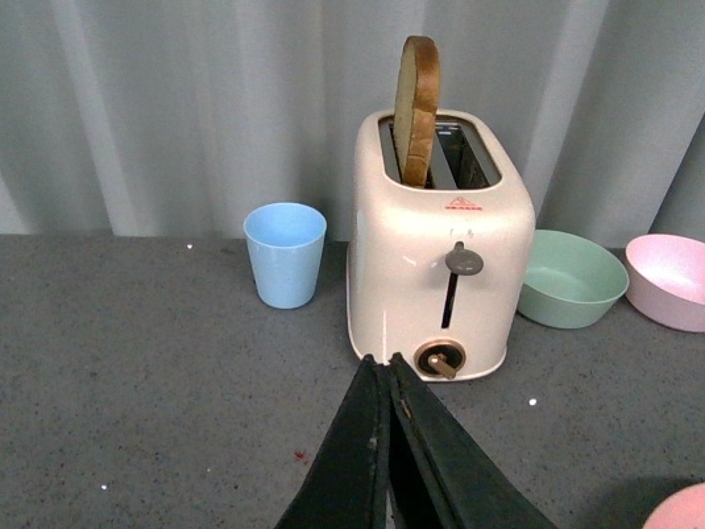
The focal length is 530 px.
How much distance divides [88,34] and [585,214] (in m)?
0.562

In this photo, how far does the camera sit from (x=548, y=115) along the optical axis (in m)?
0.536

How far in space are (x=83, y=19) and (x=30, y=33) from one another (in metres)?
0.096

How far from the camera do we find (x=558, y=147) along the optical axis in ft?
1.869

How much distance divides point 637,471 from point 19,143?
65.8cm

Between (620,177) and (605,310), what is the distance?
171 mm

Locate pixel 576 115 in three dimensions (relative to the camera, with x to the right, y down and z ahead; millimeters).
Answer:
(235, -156, 562)

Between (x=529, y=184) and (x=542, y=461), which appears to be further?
(x=529, y=184)

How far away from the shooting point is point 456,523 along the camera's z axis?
61 millimetres

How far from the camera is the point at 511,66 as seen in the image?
1.749ft

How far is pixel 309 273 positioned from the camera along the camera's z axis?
497mm

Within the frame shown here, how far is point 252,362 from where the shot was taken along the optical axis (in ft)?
1.504

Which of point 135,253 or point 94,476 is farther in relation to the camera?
point 135,253

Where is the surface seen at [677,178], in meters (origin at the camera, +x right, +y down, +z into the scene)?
(0.373, -0.098, 0.618)

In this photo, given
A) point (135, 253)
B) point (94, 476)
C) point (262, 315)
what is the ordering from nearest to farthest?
point (94, 476)
point (262, 315)
point (135, 253)

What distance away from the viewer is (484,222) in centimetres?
35.7

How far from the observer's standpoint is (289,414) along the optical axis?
1.355 ft

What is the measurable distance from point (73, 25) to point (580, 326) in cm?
54.6

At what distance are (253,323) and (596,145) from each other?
0.419 metres

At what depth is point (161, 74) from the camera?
1.722 ft

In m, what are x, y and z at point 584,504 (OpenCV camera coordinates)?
(0.159, 0.164, 0.366)

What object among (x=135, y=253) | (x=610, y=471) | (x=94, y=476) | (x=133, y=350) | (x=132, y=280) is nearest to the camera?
(x=94, y=476)

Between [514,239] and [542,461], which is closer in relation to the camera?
[514,239]
